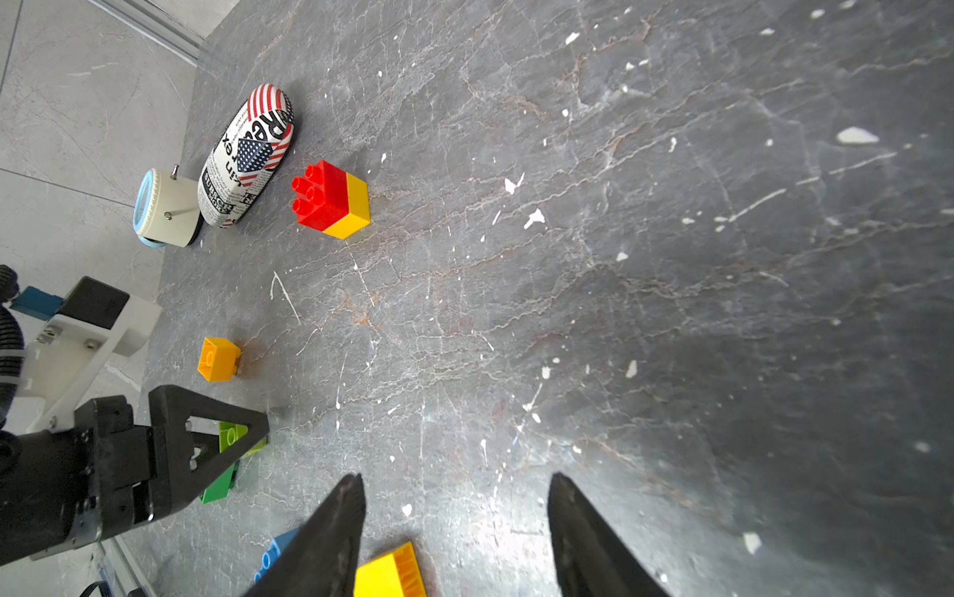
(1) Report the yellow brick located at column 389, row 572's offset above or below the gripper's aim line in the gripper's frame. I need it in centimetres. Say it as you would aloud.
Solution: down eleven centimetres
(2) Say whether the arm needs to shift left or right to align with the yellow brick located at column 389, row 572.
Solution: left
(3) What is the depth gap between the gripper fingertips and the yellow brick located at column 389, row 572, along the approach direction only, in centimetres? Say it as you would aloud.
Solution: three centimetres
